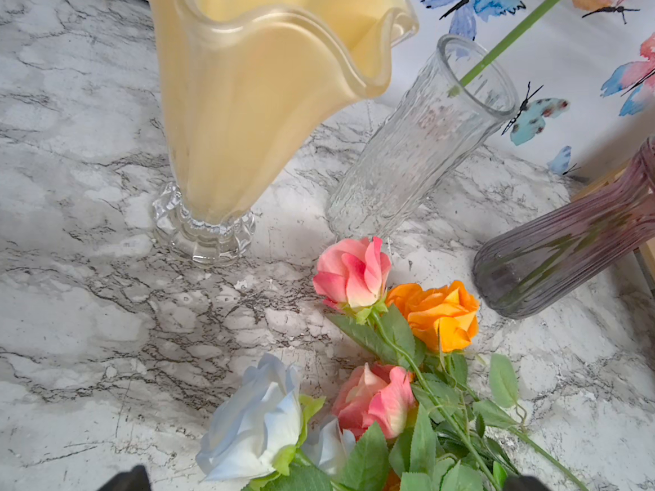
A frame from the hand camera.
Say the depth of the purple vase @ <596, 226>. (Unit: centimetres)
roughly 37.0 centimetres
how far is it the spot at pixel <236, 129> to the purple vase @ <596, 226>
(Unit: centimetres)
roughly 35.1 centimetres
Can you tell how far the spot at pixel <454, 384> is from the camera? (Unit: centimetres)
roughly 33.2 centimetres
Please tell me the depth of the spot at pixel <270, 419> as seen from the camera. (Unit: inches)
roughly 7.8 inches
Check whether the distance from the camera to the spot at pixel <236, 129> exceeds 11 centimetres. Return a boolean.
true
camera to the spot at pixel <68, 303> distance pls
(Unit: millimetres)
roughly 271 millimetres
